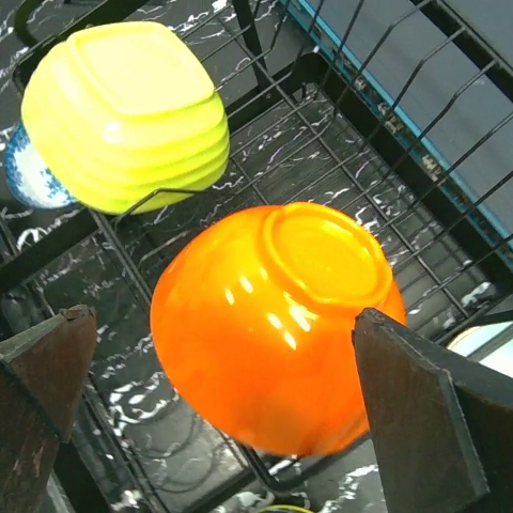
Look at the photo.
The lateral shift required before the jaws line up with the orange bowl at (268, 285) is 1.6 cm to the right.
The image puts the blue-patterned bowl at (35, 187) at a depth of 49.2 cm.
Counting only the direction the gripper points, the orange bowl at (268, 285) is ahead of the jaw tips by 1.6 cm.
The TCP must translate sideways to align with the blue-patterned bowl at (35, 187), by 21.2 cm to the left.
